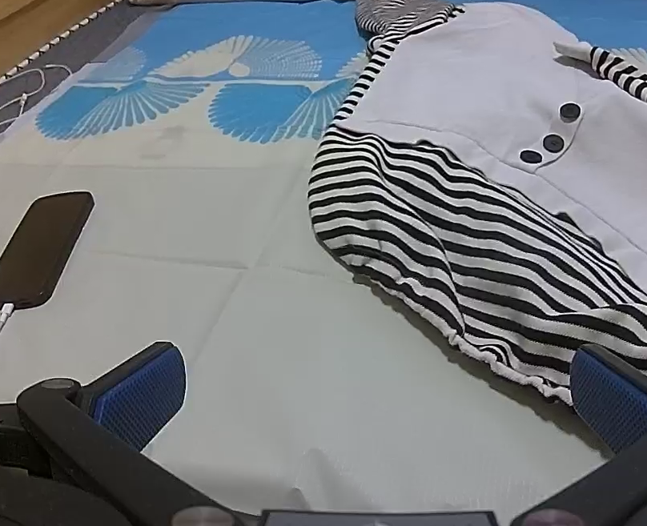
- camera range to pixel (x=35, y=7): 38.5 in.
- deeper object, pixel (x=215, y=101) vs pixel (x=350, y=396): Pixel (x=215, y=101).
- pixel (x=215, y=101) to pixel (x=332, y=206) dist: 12.8 in.
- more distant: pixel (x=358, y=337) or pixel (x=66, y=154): Pixel (x=66, y=154).
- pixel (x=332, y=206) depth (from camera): 19.5 in.
